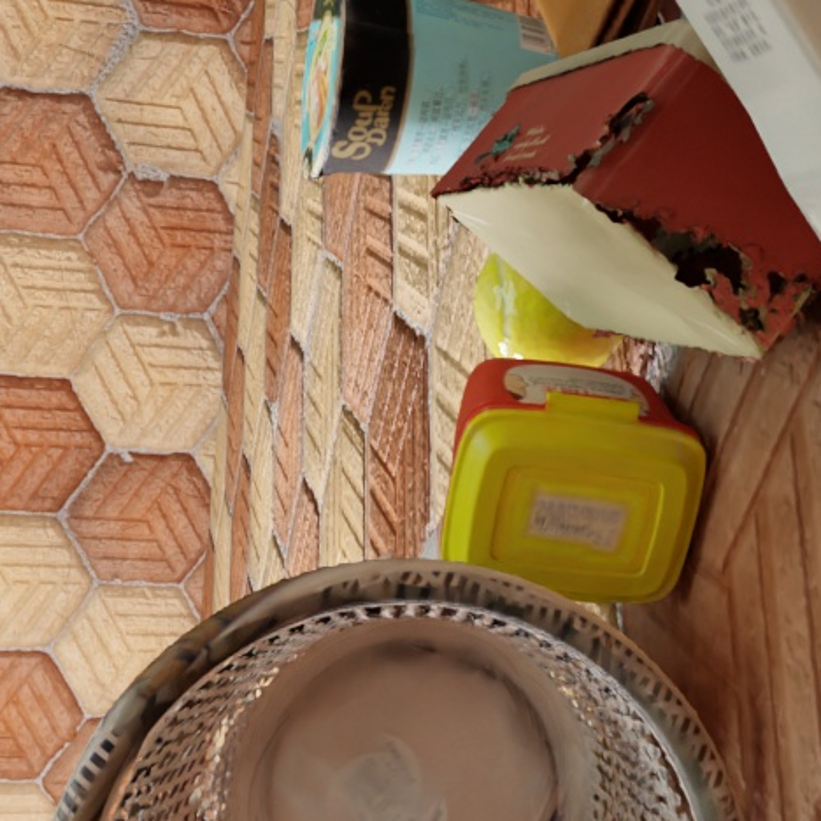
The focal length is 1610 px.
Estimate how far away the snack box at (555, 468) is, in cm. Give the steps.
Edge pixels: (453, 463), (701, 503)
Actual size ≈ 9.5 cm
Size in the image = √((701 - 453)² + (503 - 463)²) = 251 px
Distance from the camera = focal length · actual size / size in the image = 1610 · 9.5 / 251 = 60.9 cm
